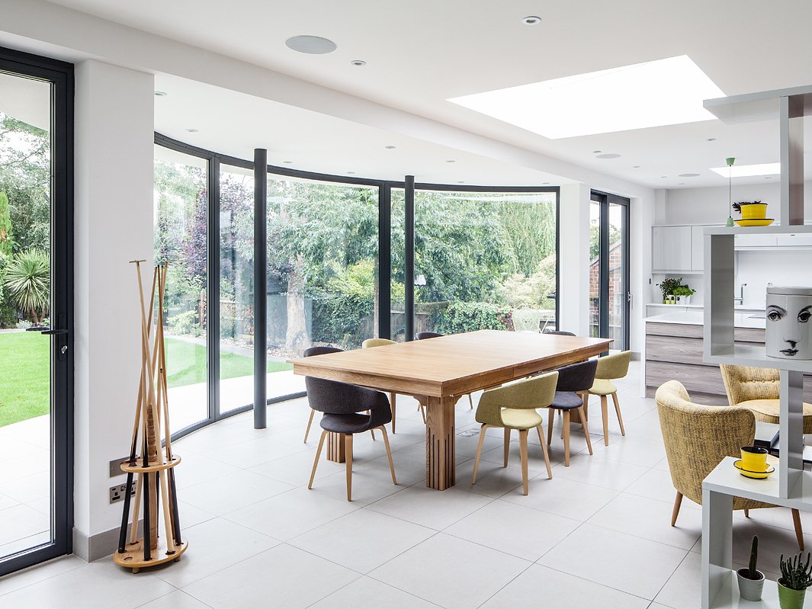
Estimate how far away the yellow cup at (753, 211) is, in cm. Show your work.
Edge pixels: (740, 211), (766, 210)
Actual size ≈ 7.7 cm
Apparent size = √((766 − 740)² + (211 − 210)²) = 26 px
Focal length ≈ 630 px
Depth = focal length × actual size ÷ apparent size = 630 × 7.7 ÷ 26 = 186.6 cm
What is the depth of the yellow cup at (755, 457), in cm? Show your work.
Edge pixels: (740, 455), (768, 455)
Actual size ≈ 8.2 cm
Apparent size = 768 − 740 = 28 px
Depth = focal length × actual size ÷ apparent size = 630 × 8.2 ÷ 28 = 184.5 cm
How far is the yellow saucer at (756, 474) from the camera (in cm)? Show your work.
Edge pixels: (733, 465), (774, 471)
Actual size ≈ 12.3 cm
Apparent size = √((774 − 733)² + (471 − 465)²) = 41 px
Depth = focal length × actual size ÷ apparent size = 630 × 12.3 ÷ 41 = 189.0 cm
